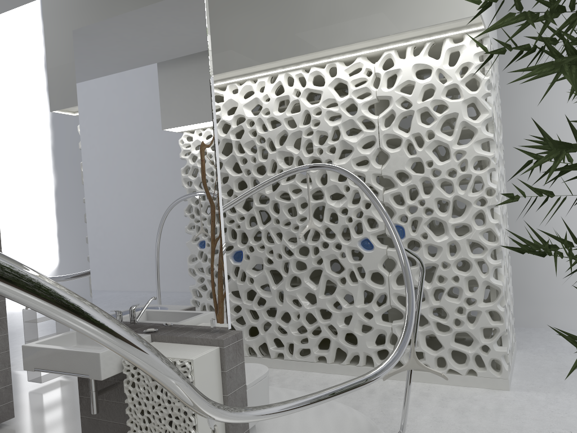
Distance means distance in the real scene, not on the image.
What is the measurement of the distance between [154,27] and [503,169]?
12.4 feet

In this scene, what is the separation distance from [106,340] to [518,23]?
6.64 m

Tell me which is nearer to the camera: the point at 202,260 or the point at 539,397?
the point at 202,260

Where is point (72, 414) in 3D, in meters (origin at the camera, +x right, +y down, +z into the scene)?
(-1.75, 1.61, 4.06)

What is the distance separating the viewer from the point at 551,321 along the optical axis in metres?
6.17

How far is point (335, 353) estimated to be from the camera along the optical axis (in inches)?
200

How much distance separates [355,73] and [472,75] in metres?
1.39

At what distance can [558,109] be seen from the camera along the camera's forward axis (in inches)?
238

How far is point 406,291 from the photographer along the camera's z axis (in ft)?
10.5

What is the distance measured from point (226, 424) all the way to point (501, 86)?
543cm

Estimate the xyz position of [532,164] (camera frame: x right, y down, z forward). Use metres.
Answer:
(3.02, -0.65, 6.19)

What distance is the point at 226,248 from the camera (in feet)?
18.5

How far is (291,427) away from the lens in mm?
3550

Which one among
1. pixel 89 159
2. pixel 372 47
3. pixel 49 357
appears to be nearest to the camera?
pixel 49 357

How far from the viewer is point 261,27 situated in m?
4.81

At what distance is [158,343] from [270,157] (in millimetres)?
2762

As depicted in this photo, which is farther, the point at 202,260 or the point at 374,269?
the point at 374,269

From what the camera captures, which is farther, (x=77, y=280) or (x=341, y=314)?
(x=77, y=280)

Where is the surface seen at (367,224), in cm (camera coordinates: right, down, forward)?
(77, 7, 487)

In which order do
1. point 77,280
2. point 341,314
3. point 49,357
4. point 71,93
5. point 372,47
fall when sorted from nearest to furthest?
1. point 49,357
2. point 372,47
3. point 341,314
4. point 71,93
5. point 77,280

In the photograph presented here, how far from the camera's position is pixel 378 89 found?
4723 mm

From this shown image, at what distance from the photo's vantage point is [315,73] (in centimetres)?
503

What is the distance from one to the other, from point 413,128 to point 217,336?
2.78 m
